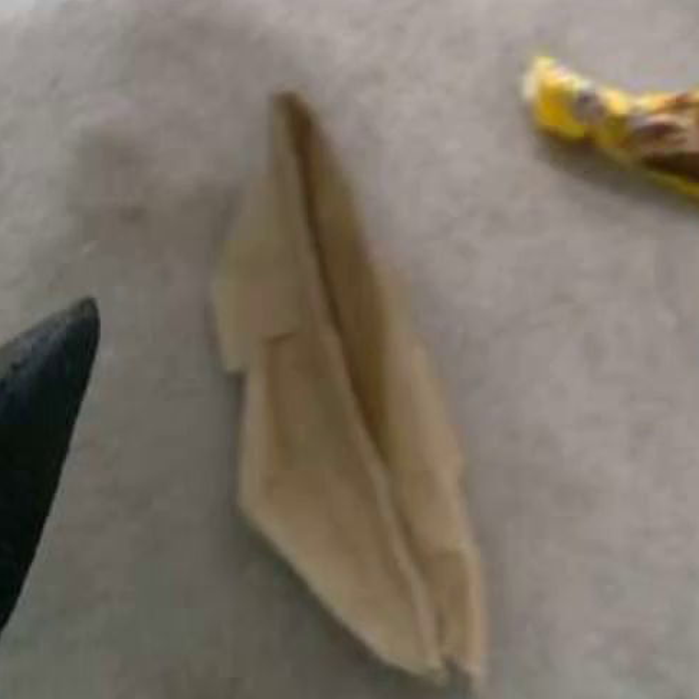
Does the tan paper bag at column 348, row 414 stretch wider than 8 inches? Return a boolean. false
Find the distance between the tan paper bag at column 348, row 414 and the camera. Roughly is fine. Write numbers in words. eleven inches
